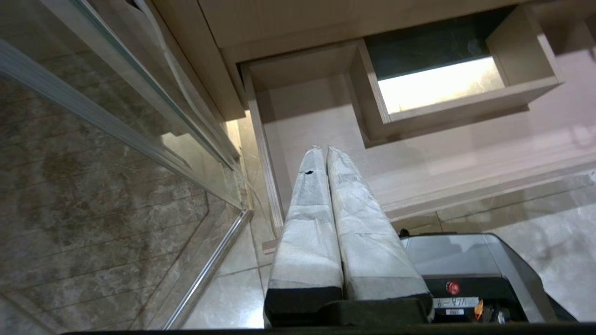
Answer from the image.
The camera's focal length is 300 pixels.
<question>Can you tell how far pixel (232, 185) is from the camera? Report lengths in inches. No need to be exact.</question>
<answer>The z-distance from the camera to pixel (232, 185) is 33 inches.</answer>
<question>Can you tell how far pixel (208, 46) is from the camera? Report lengths in inches. No need to be exact.</question>
<answer>The z-distance from the camera to pixel (208, 46) is 20 inches.</answer>
<question>Can you tell how far pixel (46, 297) is from the camera? Report lengths in inches. No need to be exact.</question>
<answer>The z-distance from the camera to pixel (46, 297) is 33 inches.</answer>
<question>Can you tell how far pixel (16, 108) is from the camera? Report lengths in inches. No need to be exact.</question>
<answer>The z-distance from the camera to pixel (16, 108) is 39 inches.</answer>
<question>Can you tell how far pixel (312, 59) is from the camera? Report lengths in inches. No need to be exact.</question>
<answer>The z-distance from the camera to pixel (312, 59) is 26 inches.</answer>
<question>Can you tell how far pixel (529, 173) is from the camera? Report lengths in inches. No need to be exact.</question>
<answer>The z-distance from the camera to pixel (529, 173) is 23 inches.</answer>
